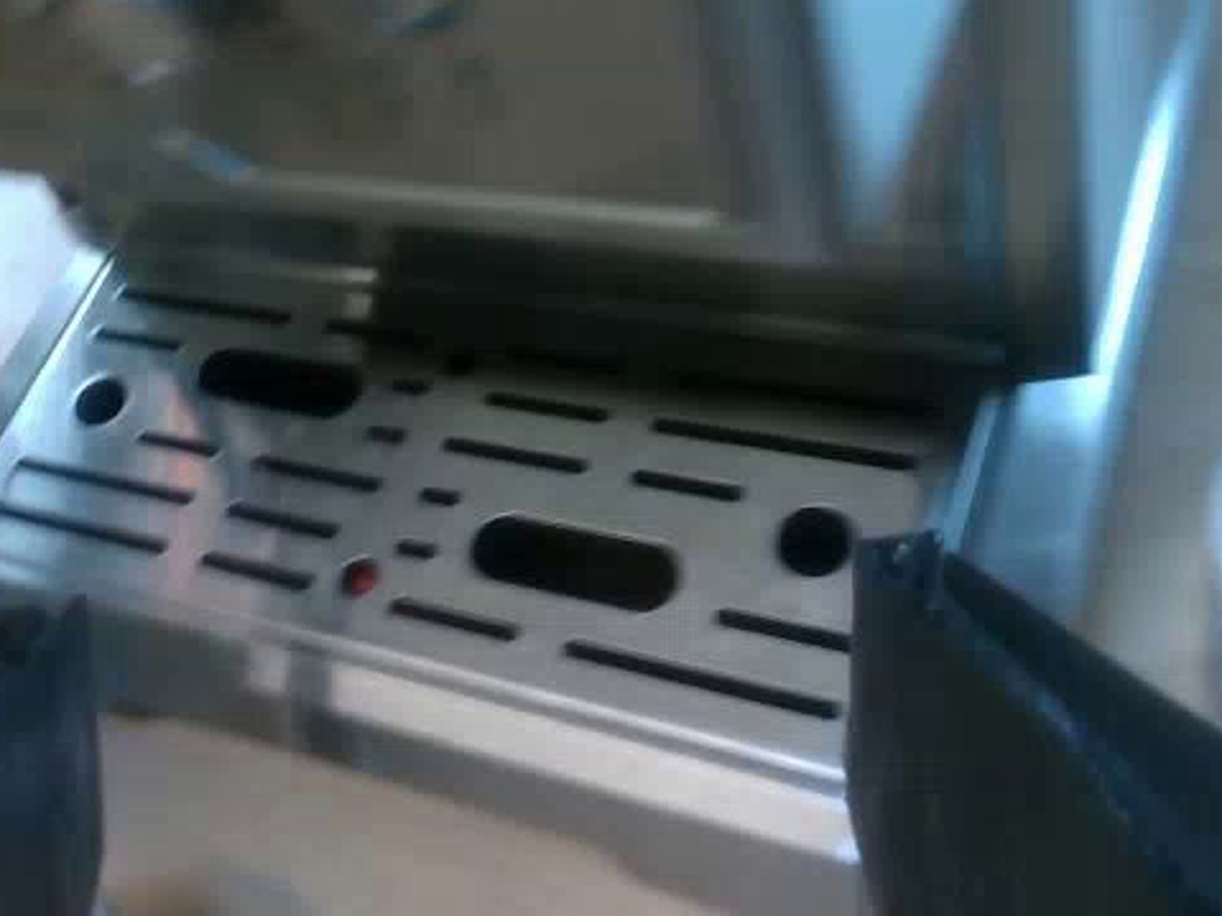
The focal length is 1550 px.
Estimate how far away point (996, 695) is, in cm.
9.1
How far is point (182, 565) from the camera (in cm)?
43.0
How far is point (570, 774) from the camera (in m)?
0.362
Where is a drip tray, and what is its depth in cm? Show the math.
Position in the image: (353, 534)
Edges: (366, 765), (463, 345)
Size in the image = √((463 − 366)² + (765 − 345)²) = 431 px
Real size ≈ 11.7 cm
Distance = focal length × real size / size in the image = 1550 × 11.7 / 431 = 42.1 cm
